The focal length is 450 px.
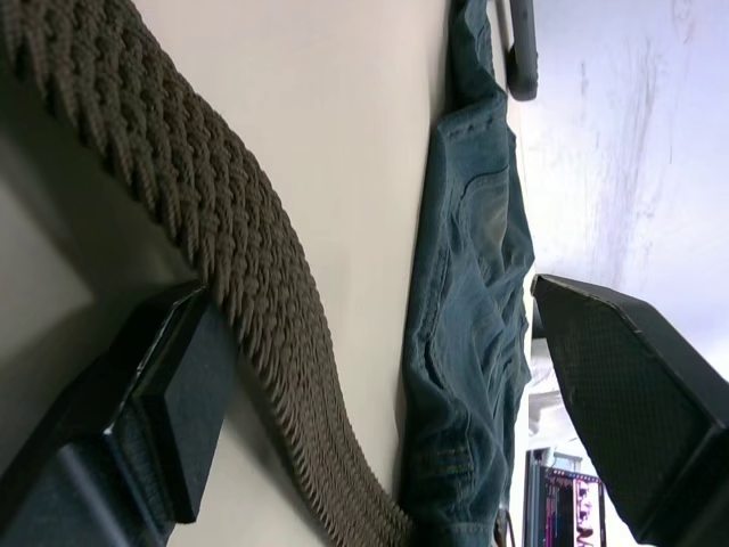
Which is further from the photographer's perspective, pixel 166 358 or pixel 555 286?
pixel 555 286

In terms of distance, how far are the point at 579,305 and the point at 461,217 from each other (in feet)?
0.532

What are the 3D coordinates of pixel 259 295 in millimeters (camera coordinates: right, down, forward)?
(-18, 4, 78)

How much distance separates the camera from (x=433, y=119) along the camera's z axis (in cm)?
22.1

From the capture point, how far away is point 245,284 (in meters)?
0.075

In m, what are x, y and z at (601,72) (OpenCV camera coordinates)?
(0.362, -0.304, 0.675)

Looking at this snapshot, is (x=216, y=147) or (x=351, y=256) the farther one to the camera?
(x=351, y=256)

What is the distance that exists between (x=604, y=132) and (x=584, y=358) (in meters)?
0.798

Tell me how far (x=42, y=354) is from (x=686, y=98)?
0.848 metres

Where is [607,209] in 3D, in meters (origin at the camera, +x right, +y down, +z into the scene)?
(0.467, -0.120, 0.855)

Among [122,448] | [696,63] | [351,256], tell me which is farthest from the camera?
[696,63]

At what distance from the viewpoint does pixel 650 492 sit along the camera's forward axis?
0.064 meters

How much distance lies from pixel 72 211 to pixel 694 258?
106.4 cm

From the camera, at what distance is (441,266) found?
20.5cm

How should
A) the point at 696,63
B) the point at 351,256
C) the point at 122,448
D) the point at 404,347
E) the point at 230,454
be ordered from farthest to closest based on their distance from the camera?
the point at 696,63 → the point at 404,347 → the point at 351,256 → the point at 230,454 → the point at 122,448

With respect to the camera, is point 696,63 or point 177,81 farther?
point 696,63

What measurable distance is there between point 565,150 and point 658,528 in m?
0.832

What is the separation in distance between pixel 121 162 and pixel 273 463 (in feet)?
0.255

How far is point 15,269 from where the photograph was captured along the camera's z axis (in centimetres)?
6.3

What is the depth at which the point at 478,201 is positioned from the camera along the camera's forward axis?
265mm

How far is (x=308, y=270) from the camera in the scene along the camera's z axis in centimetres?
9.0

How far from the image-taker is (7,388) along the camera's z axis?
0.064 m

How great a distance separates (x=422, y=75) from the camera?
0.204 metres
